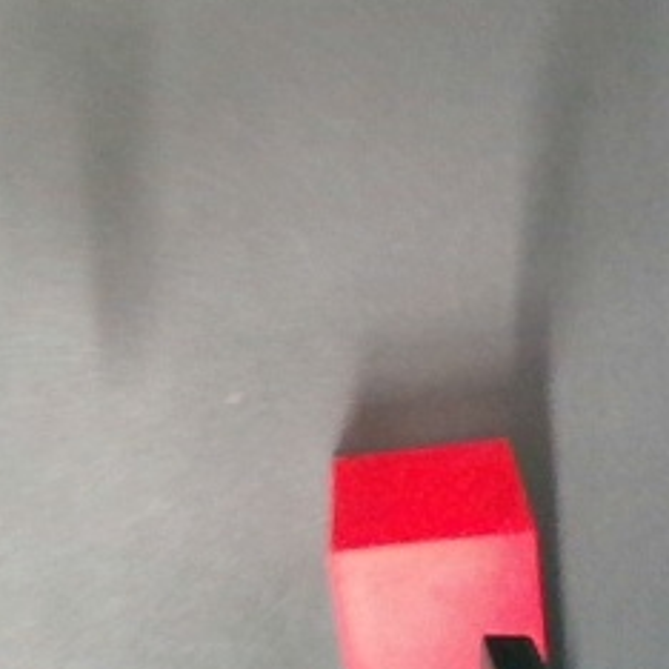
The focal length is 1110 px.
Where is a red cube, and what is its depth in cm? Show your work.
Position in the image: (430, 558)
Endpoints: (335, 593), (539, 570)
Size in the image = √((539 - 335)² + (593 - 570)²) = 205 px
Actual size ≈ 3.4 cm
Distance = focal length · actual size / size in the image = 1110 · 3.4 / 205 = 18.4 cm
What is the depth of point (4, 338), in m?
0.212
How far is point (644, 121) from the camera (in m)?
0.200
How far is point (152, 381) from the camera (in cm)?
21.4
